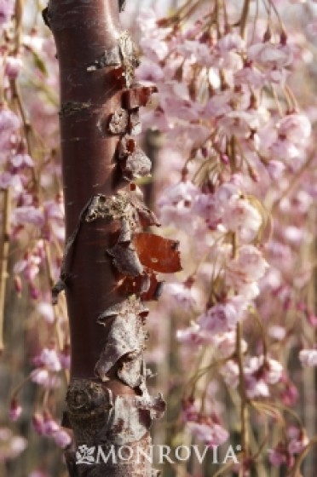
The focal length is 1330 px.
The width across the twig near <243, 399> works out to 0.003 m.
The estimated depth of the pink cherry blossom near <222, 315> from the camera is 0.913 m.
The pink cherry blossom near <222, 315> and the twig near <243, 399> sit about 0.059 m from each other.
